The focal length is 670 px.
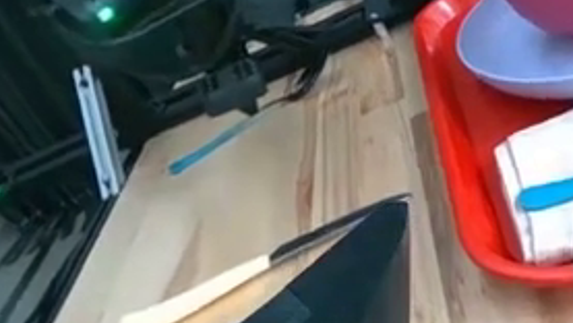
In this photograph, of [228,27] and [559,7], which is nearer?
[559,7]

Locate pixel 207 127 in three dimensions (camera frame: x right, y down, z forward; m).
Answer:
(-0.082, -0.039, 0.770)

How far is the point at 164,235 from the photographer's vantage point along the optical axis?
611mm

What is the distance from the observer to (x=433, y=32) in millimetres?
636

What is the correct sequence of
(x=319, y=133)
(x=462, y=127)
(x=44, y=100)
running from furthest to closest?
(x=44, y=100) → (x=319, y=133) → (x=462, y=127)

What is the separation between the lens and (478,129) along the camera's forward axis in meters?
0.474

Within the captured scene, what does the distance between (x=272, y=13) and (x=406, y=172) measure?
22.6 centimetres

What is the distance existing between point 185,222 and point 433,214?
252 mm

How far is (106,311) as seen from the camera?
1.816ft

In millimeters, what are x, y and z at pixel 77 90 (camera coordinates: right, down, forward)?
(-231, -83, 823)

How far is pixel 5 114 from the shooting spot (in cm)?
298.9

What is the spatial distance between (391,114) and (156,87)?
377 mm

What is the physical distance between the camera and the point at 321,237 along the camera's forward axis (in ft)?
1.556

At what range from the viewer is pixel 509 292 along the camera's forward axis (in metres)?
0.342

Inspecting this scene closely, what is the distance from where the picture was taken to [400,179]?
0.483 metres

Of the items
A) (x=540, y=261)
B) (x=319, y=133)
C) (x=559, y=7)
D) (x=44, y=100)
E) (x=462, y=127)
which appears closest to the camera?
(x=540, y=261)

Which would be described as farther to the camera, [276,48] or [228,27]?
[276,48]

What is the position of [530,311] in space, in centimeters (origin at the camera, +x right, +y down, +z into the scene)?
(12.1, 7.6, 32.4)

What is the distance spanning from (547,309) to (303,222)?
8.74 inches

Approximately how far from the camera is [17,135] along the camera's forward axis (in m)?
3.043

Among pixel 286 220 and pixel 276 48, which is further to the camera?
pixel 276 48

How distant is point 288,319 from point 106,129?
2.448 ft

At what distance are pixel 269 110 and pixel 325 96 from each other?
7.0 cm
